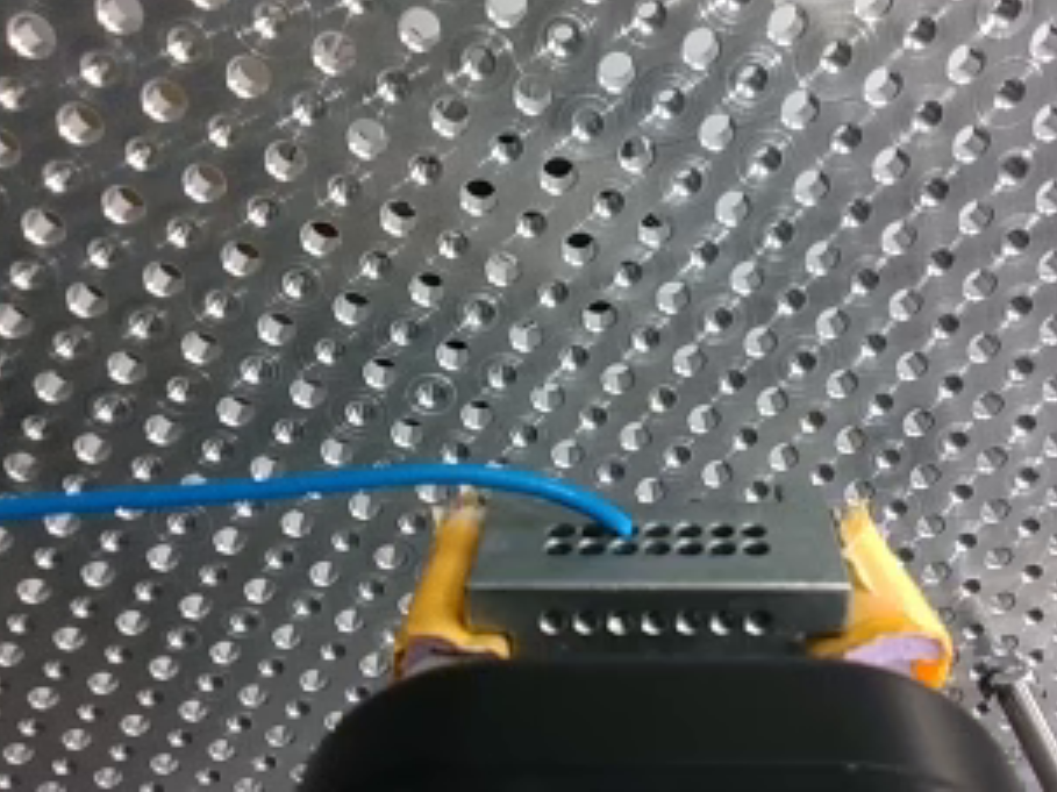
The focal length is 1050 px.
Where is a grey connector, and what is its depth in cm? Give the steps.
Location: (661, 591)
Edge pixels: (472, 581), (845, 577)
Size in the image = sqrt((845 - 472)^2 + (581 - 577)^2) = 373 px
Actual size ≈ 4.0 cm
Distance from the camera = focal length * actual size / size in the image = 1050 * 4.0 / 373 = 11.3 cm
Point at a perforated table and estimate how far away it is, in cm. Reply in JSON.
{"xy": [940, 218], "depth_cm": 27.0}
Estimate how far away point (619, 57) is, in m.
0.241
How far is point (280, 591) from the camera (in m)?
0.316
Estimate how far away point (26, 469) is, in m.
0.287
